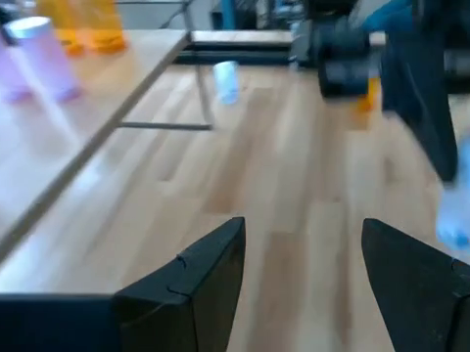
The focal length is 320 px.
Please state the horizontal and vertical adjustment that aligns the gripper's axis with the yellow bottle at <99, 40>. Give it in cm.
Go 20.7 cm left and 8.0 cm up.
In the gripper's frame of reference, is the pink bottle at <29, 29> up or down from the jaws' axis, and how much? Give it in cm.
Move the gripper 8.0 cm up.
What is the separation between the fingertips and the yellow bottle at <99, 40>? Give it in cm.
It measures 35.1 cm.
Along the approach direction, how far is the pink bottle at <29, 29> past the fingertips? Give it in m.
Around 0.158 m to go.
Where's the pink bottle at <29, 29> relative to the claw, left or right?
Left, judging by the image.
